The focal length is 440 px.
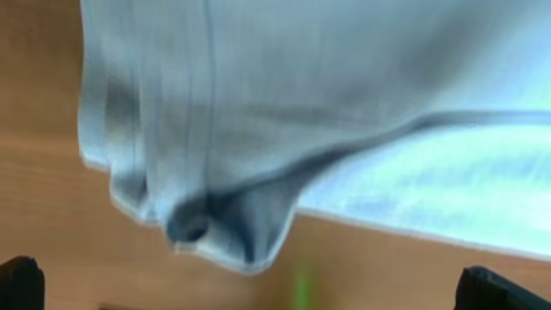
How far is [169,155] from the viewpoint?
0.544 feet

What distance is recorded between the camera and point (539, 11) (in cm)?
11.1

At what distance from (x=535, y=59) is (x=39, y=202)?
21.2cm

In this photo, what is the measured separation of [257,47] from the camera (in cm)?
12.6

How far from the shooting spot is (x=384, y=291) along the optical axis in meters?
0.256

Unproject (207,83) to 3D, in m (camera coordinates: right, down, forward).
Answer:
(-0.022, -0.023, 0.139)

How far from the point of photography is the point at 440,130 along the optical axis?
0.145 m

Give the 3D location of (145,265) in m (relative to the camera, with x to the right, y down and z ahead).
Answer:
(-0.076, 0.064, 0.254)

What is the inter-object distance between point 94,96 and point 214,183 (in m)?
0.058

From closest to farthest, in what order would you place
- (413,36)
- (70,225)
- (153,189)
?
(413,36) < (153,189) < (70,225)

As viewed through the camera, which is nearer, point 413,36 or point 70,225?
point 413,36

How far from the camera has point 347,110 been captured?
0.143 metres

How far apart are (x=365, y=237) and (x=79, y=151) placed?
0.133 m

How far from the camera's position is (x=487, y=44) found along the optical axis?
4.71 inches

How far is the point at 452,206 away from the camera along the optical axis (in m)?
0.179

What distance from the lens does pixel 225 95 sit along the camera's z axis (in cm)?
14.2

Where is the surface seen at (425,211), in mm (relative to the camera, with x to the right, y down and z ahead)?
(61, 23, 183)

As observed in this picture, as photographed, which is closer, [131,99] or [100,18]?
[100,18]

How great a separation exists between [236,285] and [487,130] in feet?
0.575

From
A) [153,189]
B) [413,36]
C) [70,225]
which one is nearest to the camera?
[413,36]

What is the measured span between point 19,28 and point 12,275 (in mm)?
80

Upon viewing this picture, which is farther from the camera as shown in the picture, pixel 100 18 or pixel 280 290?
pixel 280 290

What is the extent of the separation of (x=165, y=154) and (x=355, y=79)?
0.077 m
